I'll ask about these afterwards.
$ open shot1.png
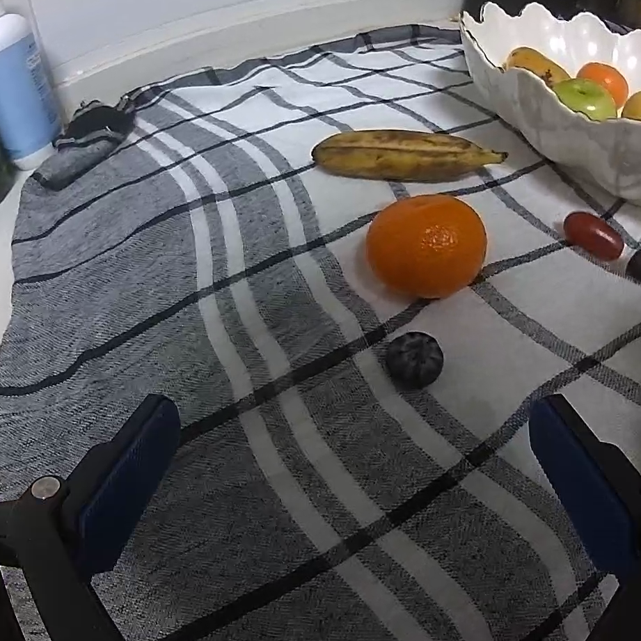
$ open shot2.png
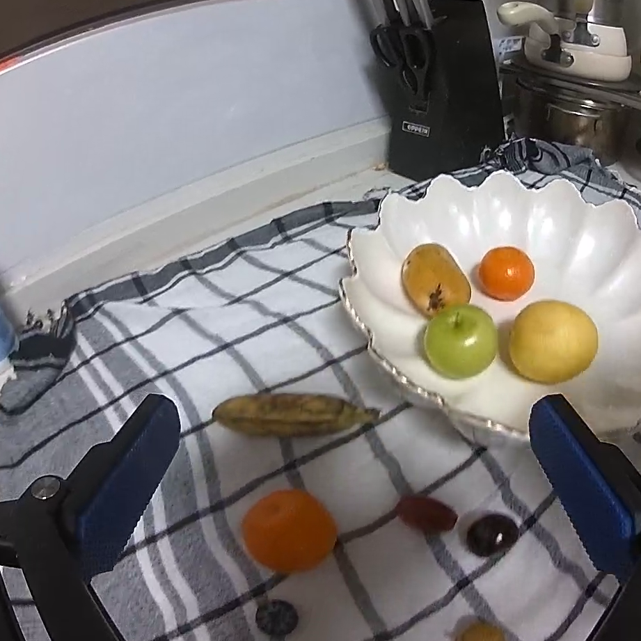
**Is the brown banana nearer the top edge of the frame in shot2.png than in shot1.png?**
No

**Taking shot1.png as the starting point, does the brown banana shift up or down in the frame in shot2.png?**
Down

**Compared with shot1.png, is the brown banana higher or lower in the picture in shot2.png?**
Lower

